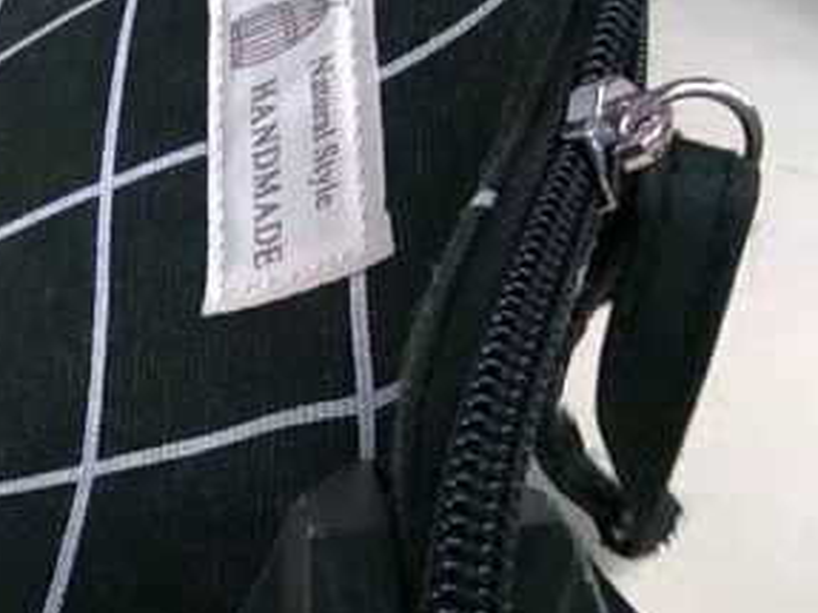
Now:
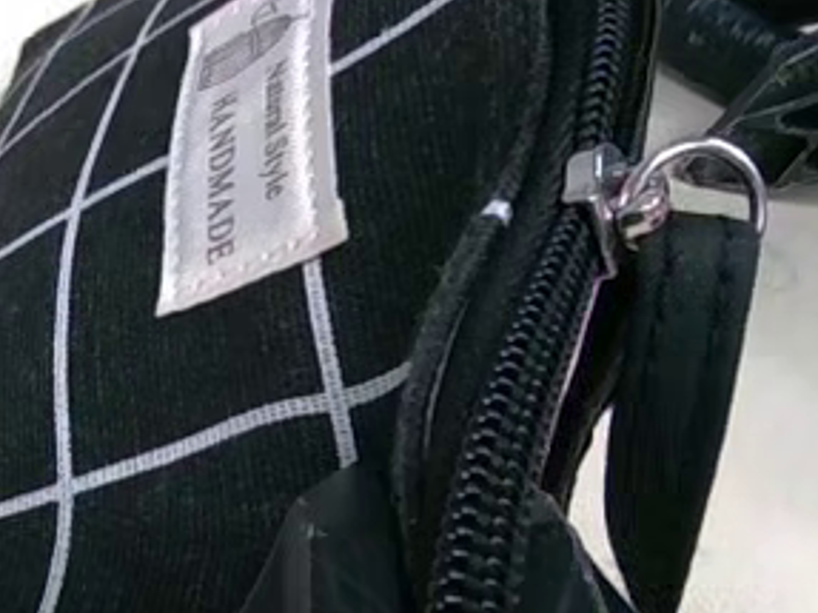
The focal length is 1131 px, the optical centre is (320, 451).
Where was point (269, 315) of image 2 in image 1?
moved
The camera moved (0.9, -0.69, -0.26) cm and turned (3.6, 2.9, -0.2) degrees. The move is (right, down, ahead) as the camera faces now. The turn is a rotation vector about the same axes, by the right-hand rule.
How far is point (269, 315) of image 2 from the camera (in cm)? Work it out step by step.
In image 1: it moved, so can't triangulate
Depth: about 12.7 cm
